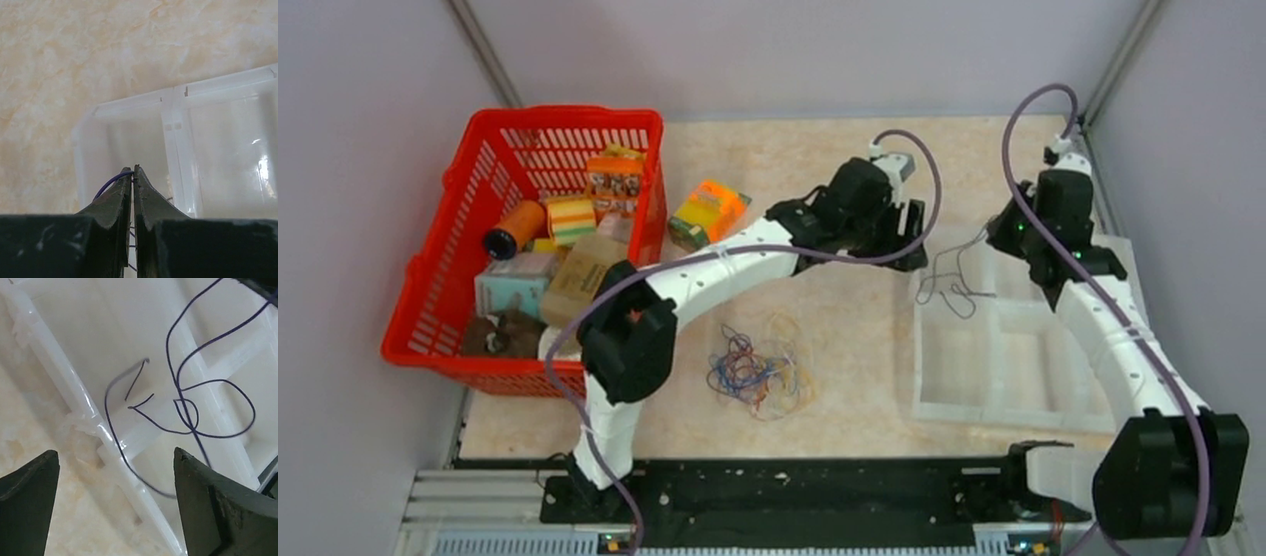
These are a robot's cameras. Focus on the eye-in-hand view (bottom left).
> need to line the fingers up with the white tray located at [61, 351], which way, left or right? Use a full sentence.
To center on the white tray located at [61, 351], the arm must translate left.
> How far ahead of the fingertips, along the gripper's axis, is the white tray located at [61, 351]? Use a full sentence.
Counting only the direction the gripper points, the white tray located at [61, 351] is ahead of the jaw tips by 90 mm.
